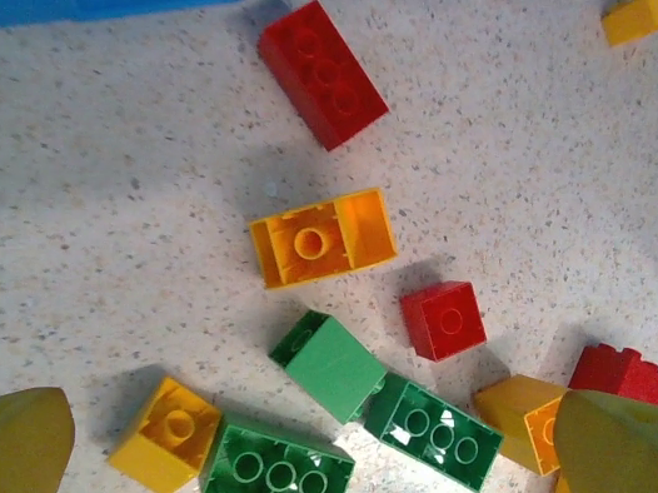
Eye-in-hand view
Q: A scan reads the image's pixels row by row starting from the top. Which does it reach first, the orange lego at 519,406 or the red lego at 319,74?
A: The red lego.
Q: With a barrier placed midway between the orange lego at 519,406 and the red lego at 319,74, which side of it in the image, right or left, would the arm reach to grab the orange lego at 519,406?
A: Right.
Q: With pixel x growing to the right, is the x of the yellow lego at 163,449 minus the x of the orange lego at 519,406 negative or positive?
A: Negative.
